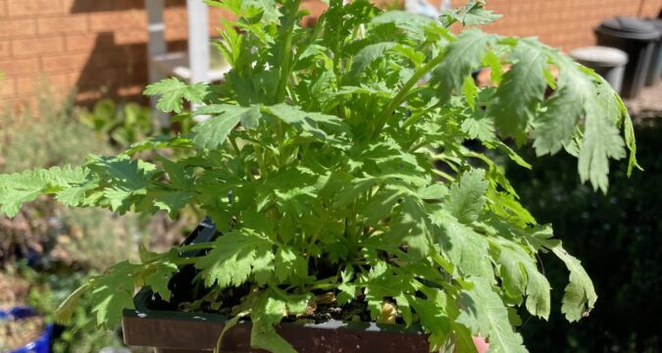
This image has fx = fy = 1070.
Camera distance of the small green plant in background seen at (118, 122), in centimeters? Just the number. 311.6
